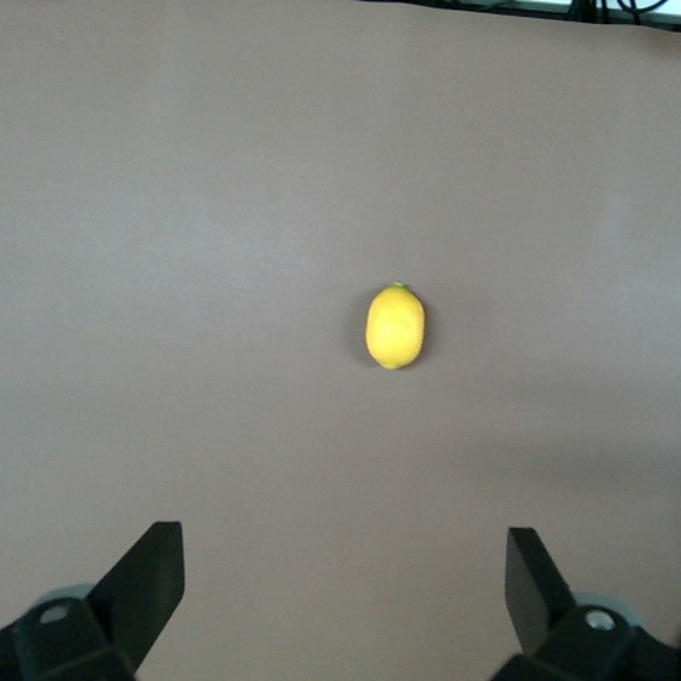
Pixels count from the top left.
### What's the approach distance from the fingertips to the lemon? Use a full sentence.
Only counting the approach direction, the lemon is forward of the fingertip plane by 41.2cm.

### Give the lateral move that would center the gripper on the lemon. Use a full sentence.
The lateral move that lines the hand up with the lemon is 2.6cm right.

